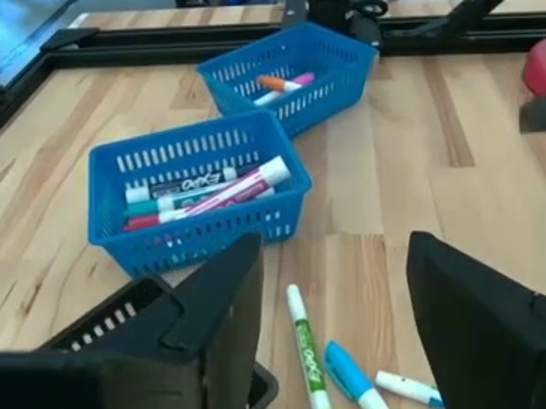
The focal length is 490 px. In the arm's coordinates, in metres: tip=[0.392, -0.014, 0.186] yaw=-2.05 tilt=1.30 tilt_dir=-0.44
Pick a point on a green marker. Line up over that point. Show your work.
Green marker: at (318, 399)
Where the gripper would land: below the image
Offset right in the image ≈ -0.018 m
Offset up in the image ≈ 0.067 m
Image right, in the arm's axes = (cos(yaw), sin(yaw)) = (cos(-2.05), sin(-2.05)) = (-0.461, -0.887)
Image up, in the arm's axes = (-sin(yaw), cos(yaw)) = (0.887, -0.461)
Move = offset right × image right + offset up × image up = -0.018 × (-0.461, -0.887) + 0.067 × (0.887, -0.461) = (0.068, -0.015) m
New position = tip + move = (0.392, -0.014) + (0.068, -0.015) = (0.460, -0.029) m
Length of the move = √(0.068² + (-0.015)²) = 0.070 m
Lined up to begin with (within 0.02 m)? 0.070 ≥ 0.02, so no
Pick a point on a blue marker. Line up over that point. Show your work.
Blue marker: at (345, 375)
Where the gripper would land: below the image
Offset right in the image ≈ -0.003 m
Offset up in the image ≈ 0.081 m
Image right, in the arm's axes = (cos(yaw), sin(yaw)) = (cos(-2.05), sin(-2.05)) = (-0.461, -0.887)
Image up, in the arm's axes = (-sin(yaw), cos(yaw)) = (0.887, -0.461)
Move = offset right × image right + offset up × image up = -0.003 × (-0.461, -0.887) + 0.081 × (0.887, -0.461) = (0.073, -0.035) m
New position = tip + move = (0.392, -0.014) + (0.073, -0.035) = (0.465, -0.049) m
Length of the move = √(0.073² + (-0.035)²) = 0.081 m
Lined up to begin with (within 0.02 m)? 0.081 ≥ 0.02, so no
